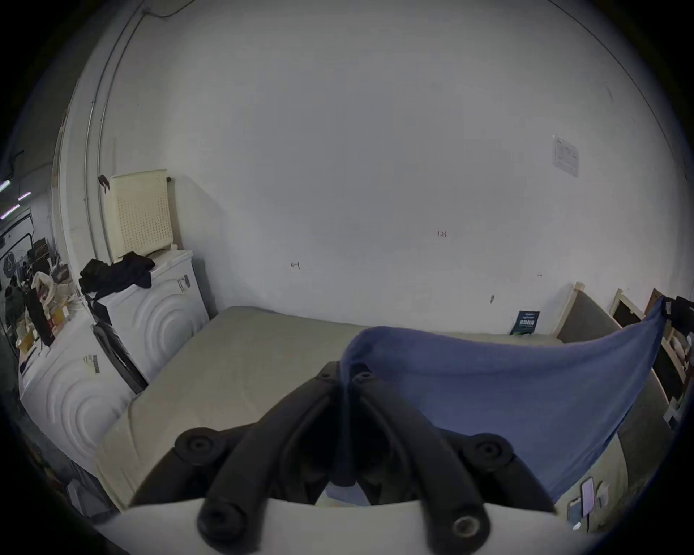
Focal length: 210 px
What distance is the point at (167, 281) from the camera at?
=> Estimated at 29.1 inches.
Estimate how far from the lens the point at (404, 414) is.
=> It's about 2.5 inches away.
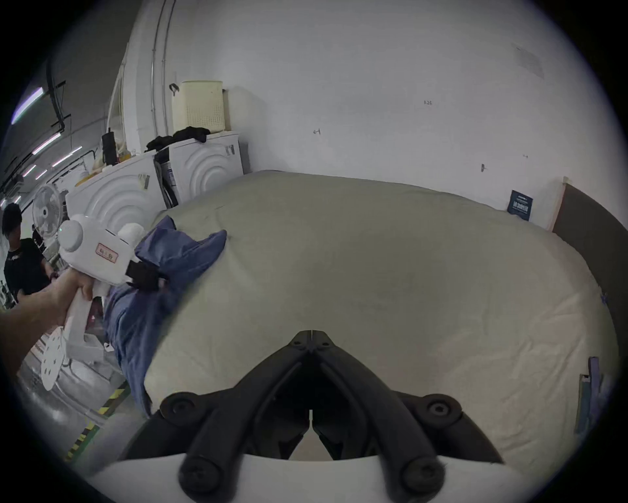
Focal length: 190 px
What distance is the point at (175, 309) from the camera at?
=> Estimated at 10.5 inches.
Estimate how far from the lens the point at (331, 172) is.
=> It's about 43.7 inches away.
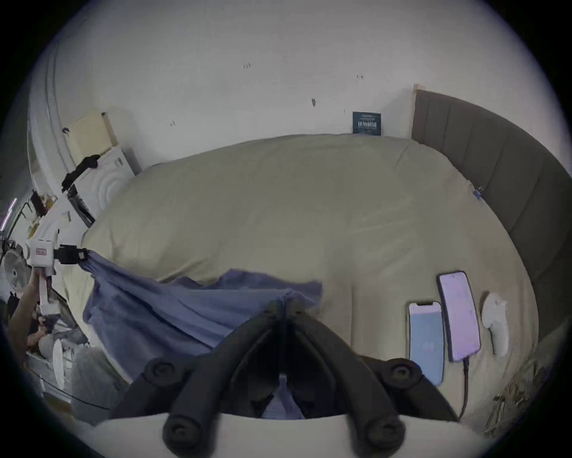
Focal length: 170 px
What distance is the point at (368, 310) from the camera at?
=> Estimated at 8.7 inches.
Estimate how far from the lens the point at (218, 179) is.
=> It's about 22.7 inches away.
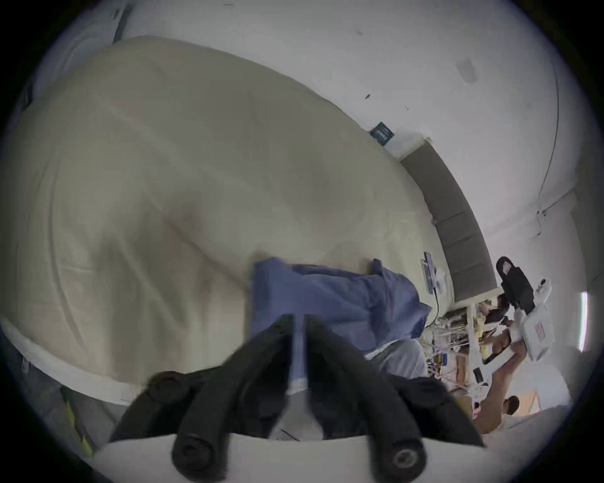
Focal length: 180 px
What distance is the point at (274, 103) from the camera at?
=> Estimated at 15.0 inches.
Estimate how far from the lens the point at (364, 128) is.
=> It's about 41.5 inches away.
